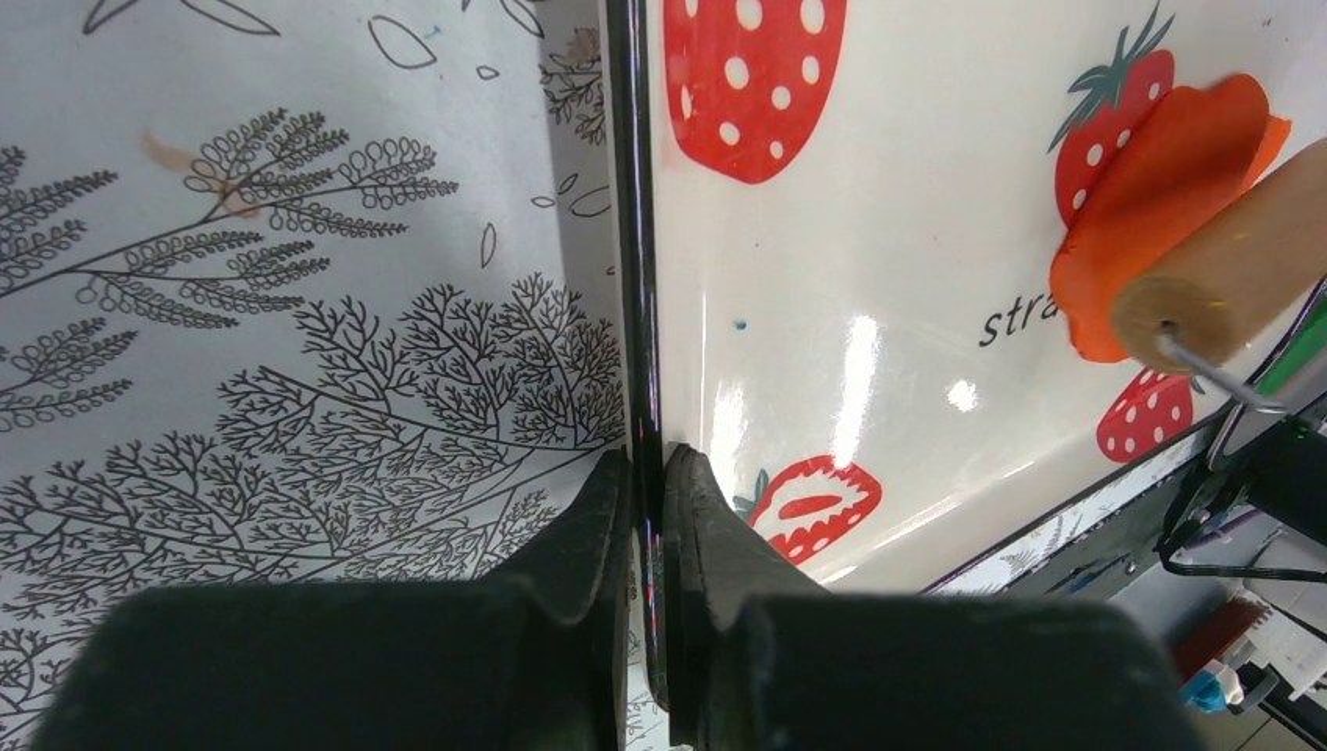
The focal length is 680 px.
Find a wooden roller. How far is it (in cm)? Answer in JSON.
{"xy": [1218, 288], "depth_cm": 16.2}
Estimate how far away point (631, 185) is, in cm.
11.5
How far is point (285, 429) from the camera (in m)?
0.109
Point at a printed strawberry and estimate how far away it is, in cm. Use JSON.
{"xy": [748, 47], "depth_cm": 11.5}
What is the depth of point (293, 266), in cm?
9.7
